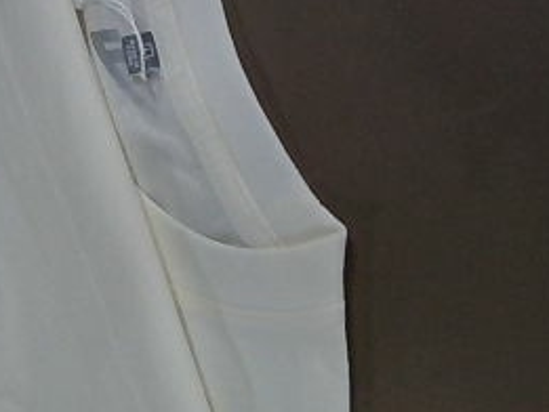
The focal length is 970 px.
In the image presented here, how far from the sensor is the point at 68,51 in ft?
1.145

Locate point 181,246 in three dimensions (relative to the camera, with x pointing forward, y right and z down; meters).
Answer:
(0.332, -0.031, 0.014)

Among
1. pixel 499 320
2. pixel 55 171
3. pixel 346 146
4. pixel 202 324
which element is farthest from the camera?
pixel 55 171

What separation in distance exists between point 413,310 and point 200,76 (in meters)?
0.105

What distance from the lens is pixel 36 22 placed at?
35.3 centimetres

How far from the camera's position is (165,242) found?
33.5cm

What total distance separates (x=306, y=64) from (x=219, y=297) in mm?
82

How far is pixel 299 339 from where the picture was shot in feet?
1.030

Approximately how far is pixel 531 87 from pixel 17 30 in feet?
0.619

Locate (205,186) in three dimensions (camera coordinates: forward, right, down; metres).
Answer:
(0.327, -0.023, -0.007)

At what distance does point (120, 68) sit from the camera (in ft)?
1.119

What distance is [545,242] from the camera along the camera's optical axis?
27.9cm

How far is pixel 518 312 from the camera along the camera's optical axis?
0.283 metres

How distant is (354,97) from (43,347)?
0.148m

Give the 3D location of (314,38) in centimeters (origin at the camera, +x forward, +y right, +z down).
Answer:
(31.0, 1.3, -5.4)

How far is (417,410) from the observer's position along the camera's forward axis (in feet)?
0.979

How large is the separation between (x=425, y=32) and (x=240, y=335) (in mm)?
115

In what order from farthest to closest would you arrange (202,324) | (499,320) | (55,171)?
(55,171), (202,324), (499,320)

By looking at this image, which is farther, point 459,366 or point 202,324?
point 202,324

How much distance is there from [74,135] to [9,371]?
0.090m

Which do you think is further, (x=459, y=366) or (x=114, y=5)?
(x=114, y=5)

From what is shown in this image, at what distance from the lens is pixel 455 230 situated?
29.1cm

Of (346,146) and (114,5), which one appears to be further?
(114,5)
